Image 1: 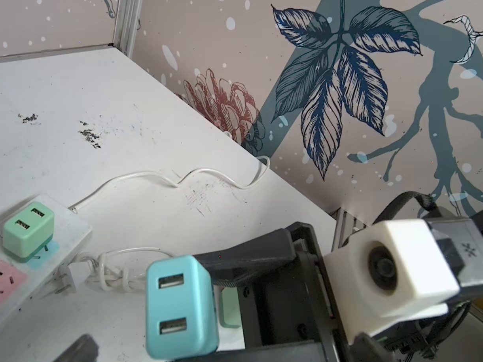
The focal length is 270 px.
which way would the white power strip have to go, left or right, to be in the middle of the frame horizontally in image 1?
right
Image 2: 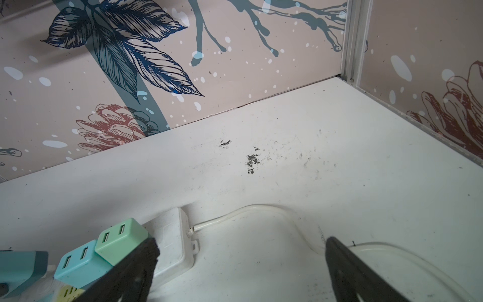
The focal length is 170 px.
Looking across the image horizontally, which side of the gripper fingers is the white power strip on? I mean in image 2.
left
